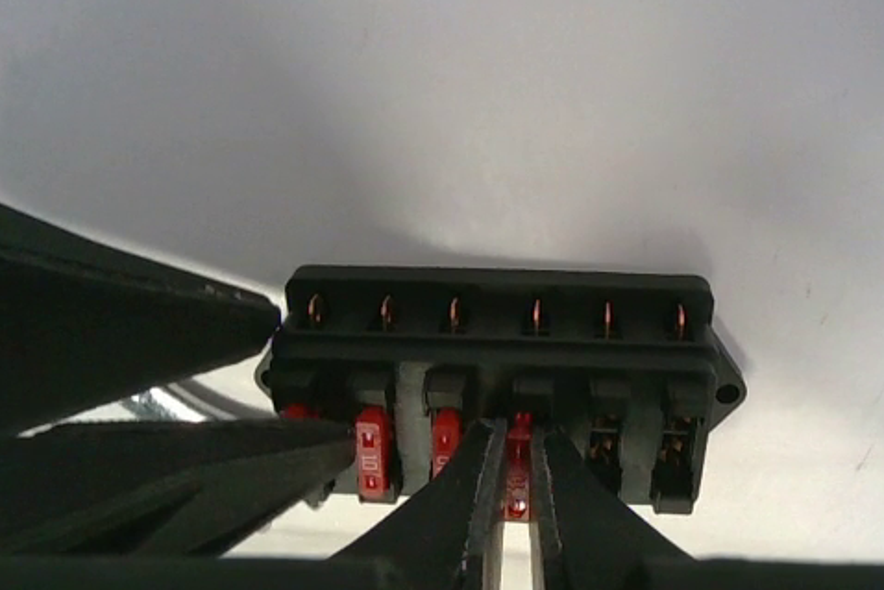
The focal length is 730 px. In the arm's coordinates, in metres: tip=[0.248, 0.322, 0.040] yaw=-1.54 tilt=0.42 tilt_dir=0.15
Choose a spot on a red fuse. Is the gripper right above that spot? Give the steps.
Red fuse: at (374, 441)
Going straight down, the gripper lands at: (502, 436)
Gap right in the picture ≈ -0.027 m
Gap up in the picture ≈ 0.000 m
Picture right, in the arm's axes = (cos(yaw), sin(yaw)) = (cos(-1.54), sin(-1.54)) = (0.031, -1.000)
Picture up, in the arm's axes = (-sin(yaw), cos(yaw)) = (1.000, 0.031)
Move = gap right × picture right + gap up × picture up = -0.027 × (0.031, -1.000) + 0.000 × (1.000, 0.031) = (-0.001, 0.027) m
Goal = tip + move = (0.248, 0.322) + (-0.001, 0.027) = (0.247, 0.349) m
Length of the move = √((-0.001)² + 0.027²) = 0.027 m
Lined up (within 0.02 m)? 0.027 ≥ 0.02, so no
